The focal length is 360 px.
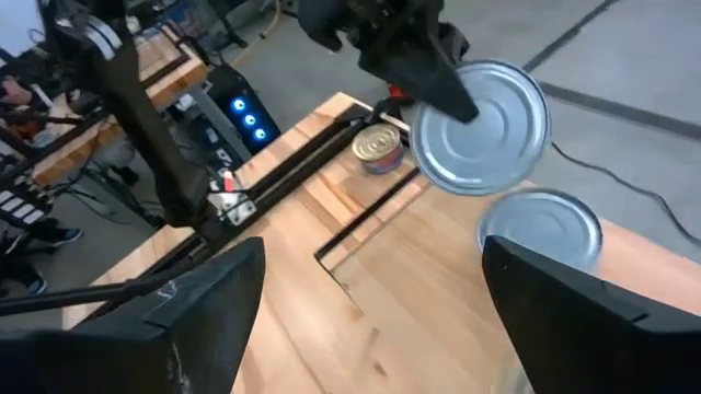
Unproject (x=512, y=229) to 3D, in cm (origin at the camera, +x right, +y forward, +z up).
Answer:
(11.5, 25.0, -2.3)

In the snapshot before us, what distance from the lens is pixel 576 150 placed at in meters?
1.549

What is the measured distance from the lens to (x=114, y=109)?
0.444 meters

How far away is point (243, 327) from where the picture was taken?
0.291 ft

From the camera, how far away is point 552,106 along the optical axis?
1.760 meters

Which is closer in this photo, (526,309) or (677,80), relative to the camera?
(526,309)

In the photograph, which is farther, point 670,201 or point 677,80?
point 677,80

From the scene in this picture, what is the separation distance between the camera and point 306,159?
2.443ft

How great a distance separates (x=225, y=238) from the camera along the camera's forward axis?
672 mm

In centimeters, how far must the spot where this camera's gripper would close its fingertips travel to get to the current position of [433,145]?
15.8

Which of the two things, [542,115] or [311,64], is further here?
[311,64]

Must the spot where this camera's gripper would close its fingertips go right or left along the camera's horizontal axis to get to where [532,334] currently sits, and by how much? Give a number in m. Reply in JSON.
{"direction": "right", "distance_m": 0.033}

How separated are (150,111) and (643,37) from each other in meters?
2.323

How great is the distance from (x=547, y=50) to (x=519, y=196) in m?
2.207

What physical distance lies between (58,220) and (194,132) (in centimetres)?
142.4

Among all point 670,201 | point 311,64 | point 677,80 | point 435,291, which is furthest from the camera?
point 311,64

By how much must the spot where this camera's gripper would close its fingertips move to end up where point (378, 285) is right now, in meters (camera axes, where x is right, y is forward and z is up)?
(0.017, 0.221, -0.063)

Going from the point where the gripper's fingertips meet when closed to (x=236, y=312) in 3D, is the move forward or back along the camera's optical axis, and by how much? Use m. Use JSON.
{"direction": "back", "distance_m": 0.026}

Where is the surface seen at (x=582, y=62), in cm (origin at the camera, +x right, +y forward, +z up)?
(123.3, 186.7, 70.4)

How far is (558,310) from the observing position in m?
0.076

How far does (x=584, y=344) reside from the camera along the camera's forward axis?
0.227 feet

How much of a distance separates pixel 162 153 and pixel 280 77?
111.39 inches

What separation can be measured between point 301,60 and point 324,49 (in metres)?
0.227

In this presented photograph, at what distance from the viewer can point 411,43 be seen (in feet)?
0.751

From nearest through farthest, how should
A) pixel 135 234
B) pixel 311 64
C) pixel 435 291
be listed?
pixel 435 291
pixel 135 234
pixel 311 64

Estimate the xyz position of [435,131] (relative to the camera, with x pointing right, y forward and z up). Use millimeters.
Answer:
(61, 250, 45)

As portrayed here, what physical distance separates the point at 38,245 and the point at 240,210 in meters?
2.904
